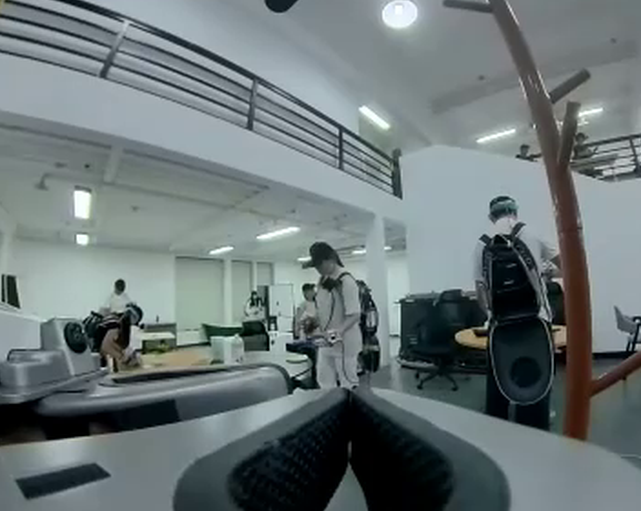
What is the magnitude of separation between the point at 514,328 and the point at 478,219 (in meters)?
3.528

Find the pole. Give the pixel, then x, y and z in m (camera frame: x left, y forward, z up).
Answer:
[574,284], at (-0.312, 0.261, -0.037)

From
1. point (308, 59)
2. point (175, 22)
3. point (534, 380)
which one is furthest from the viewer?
point (308, 59)

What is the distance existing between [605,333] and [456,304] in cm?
239.0

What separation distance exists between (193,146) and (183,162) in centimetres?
25.6

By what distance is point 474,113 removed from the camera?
7.292m

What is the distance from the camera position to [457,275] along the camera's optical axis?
4.318m

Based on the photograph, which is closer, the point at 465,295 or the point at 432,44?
the point at 465,295

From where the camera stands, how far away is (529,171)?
376.1 cm

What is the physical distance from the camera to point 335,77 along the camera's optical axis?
4809 millimetres

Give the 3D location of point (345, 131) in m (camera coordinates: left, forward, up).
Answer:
(-0.380, 4.365, 2.057)

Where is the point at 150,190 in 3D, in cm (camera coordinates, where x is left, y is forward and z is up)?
(223.2, 334.4, 84.5)

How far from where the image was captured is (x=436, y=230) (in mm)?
4695

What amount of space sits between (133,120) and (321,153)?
257.3 centimetres

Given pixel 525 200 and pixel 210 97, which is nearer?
pixel 210 97

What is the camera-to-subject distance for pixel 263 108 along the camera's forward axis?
327.7cm

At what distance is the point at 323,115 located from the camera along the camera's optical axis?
396.0 cm

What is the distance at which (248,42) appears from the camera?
129.31 inches
